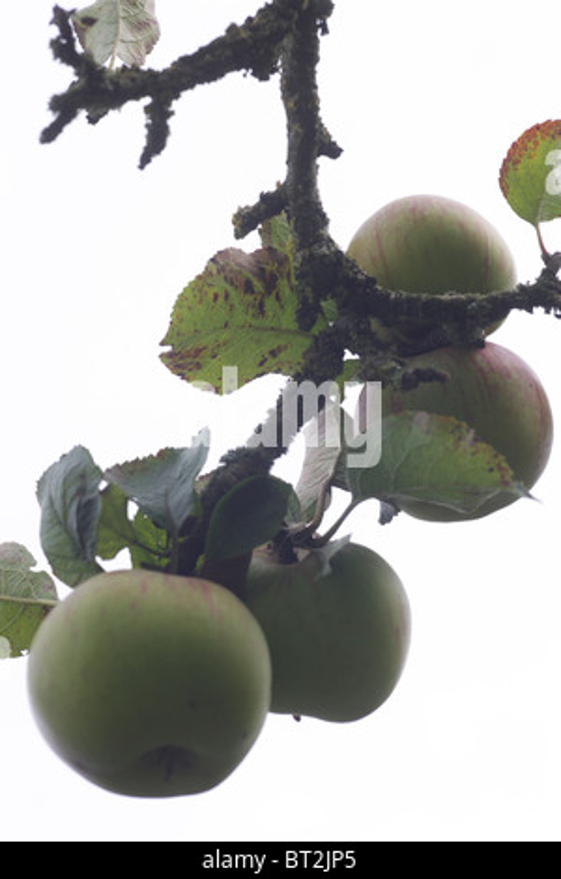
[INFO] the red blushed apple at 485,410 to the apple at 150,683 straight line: 18.7 cm
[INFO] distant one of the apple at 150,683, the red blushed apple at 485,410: the red blushed apple
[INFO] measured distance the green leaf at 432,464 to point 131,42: 26.2 cm
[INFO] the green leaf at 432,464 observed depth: 58.1 cm
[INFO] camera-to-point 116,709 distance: 53.3 cm
